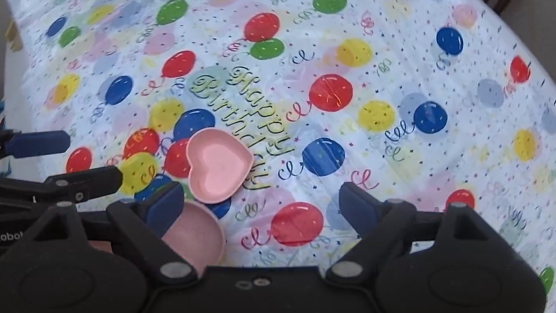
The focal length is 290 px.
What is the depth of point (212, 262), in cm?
21.7
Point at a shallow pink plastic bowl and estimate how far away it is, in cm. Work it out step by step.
Location: (220, 162)
Edges: (189, 189), (237, 138)
Size in pixels = sqrt((237 - 189)**2 + (189 - 138)**2) = 70 px
True size ~ 7.0 cm
Distance from the camera = focal length * true size / size in pixels = 290 * 7.0 / 70 = 29.0 cm
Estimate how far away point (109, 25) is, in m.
0.388
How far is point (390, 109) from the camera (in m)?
0.305
